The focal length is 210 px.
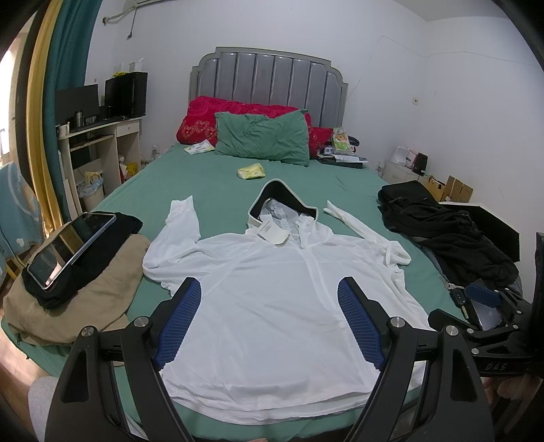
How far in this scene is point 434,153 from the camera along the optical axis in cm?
175.6

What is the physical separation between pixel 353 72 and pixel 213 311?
2.307 meters

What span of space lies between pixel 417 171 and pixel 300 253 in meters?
2.237

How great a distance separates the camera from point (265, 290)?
407 mm

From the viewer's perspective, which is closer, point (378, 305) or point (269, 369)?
point (378, 305)

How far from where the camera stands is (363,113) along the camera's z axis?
6.110 feet

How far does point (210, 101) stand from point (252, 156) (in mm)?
697

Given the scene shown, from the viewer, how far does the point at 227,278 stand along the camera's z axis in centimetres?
41.7

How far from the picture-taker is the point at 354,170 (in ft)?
4.388

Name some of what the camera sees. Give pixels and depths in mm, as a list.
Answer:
- pillows [264,139]: 1247 mm

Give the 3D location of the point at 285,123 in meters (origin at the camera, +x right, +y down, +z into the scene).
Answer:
(0.102, -0.624, 1.228)

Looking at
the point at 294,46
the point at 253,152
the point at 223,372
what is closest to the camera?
the point at 223,372

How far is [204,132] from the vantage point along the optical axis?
1.388 m

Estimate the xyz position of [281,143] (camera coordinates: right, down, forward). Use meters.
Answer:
(0.076, -0.481, 1.233)

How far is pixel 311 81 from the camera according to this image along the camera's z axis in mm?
1616

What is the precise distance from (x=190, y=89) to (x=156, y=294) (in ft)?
6.263

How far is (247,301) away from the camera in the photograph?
1.239 feet

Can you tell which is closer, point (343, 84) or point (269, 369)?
point (269, 369)
